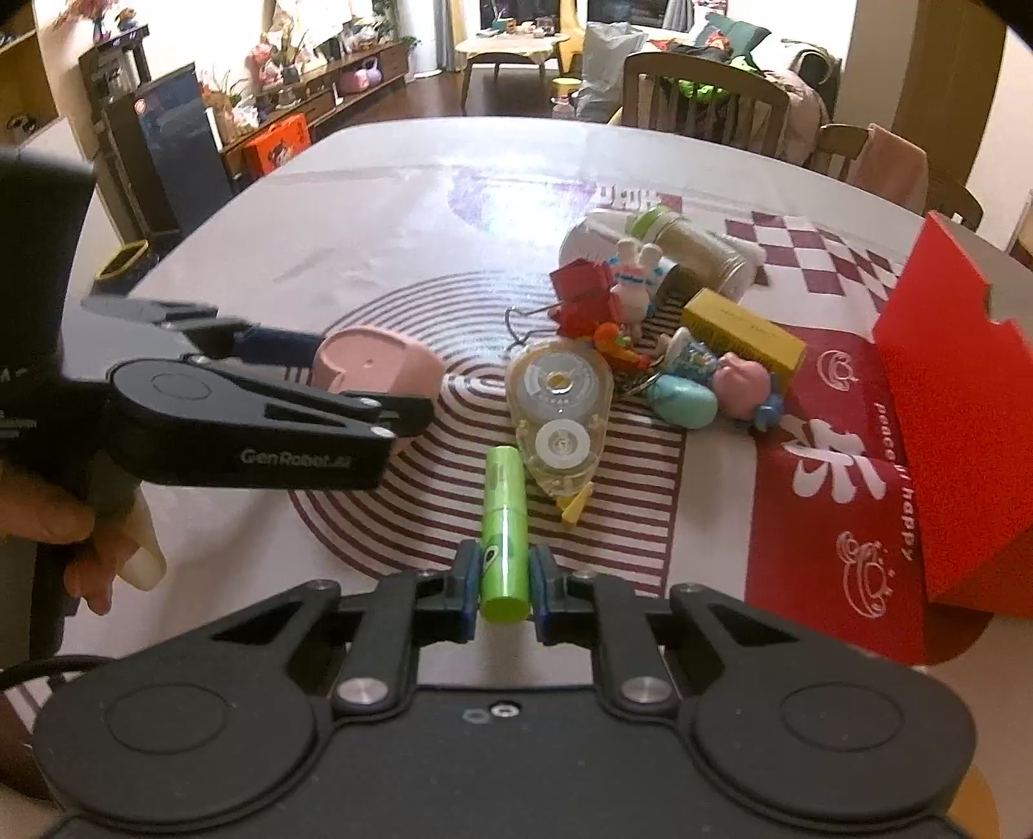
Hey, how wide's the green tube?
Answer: 0.013 m.
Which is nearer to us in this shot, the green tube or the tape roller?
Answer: The green tube.
